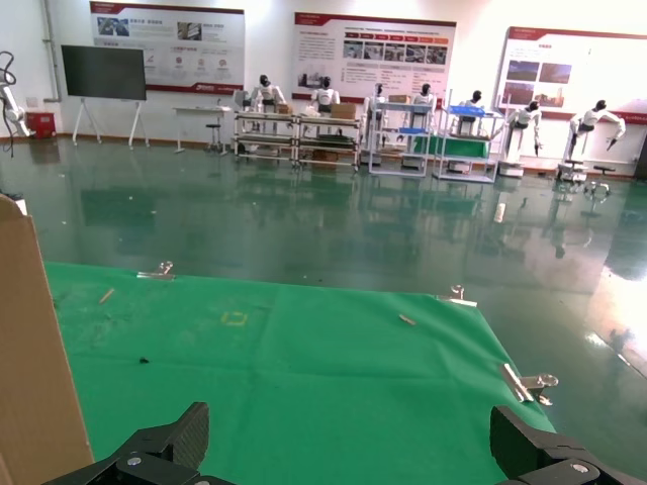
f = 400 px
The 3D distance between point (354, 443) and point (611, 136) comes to 6.15 m.
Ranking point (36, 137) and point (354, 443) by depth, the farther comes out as point (36, 137).
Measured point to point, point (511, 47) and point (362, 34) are 1.88 m apart.
